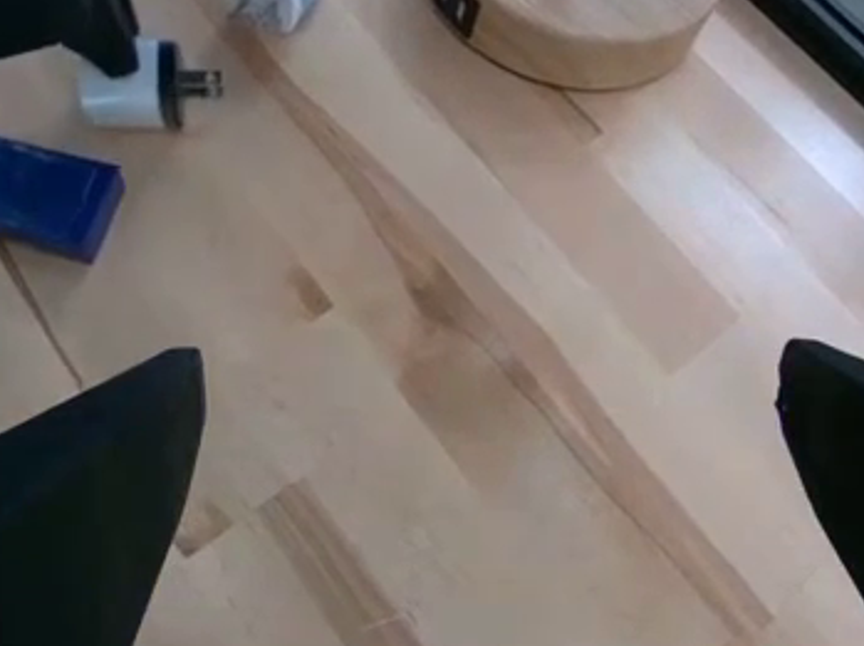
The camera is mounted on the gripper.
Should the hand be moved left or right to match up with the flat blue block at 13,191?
Left
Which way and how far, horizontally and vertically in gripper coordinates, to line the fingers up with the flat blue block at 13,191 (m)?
0.156 m to the left and 0.022 m down
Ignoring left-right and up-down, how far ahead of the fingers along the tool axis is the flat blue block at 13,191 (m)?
0.172 m
